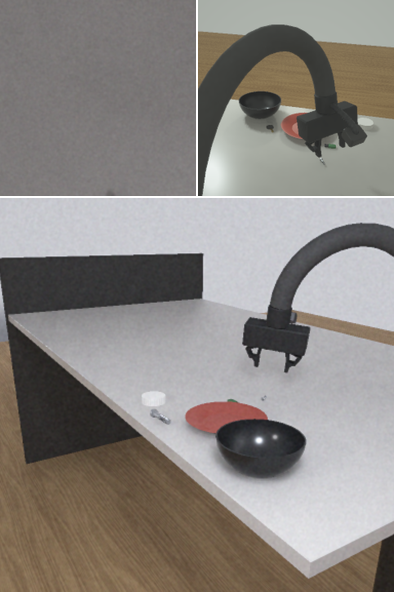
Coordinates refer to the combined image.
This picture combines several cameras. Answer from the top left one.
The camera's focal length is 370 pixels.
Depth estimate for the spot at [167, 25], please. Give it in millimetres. 163 millimetres
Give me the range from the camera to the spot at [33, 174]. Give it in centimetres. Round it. 20 centimetres
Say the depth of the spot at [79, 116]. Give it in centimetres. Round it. 18 centimetres
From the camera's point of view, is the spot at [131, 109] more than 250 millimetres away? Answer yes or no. no
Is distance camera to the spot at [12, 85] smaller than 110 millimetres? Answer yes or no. no
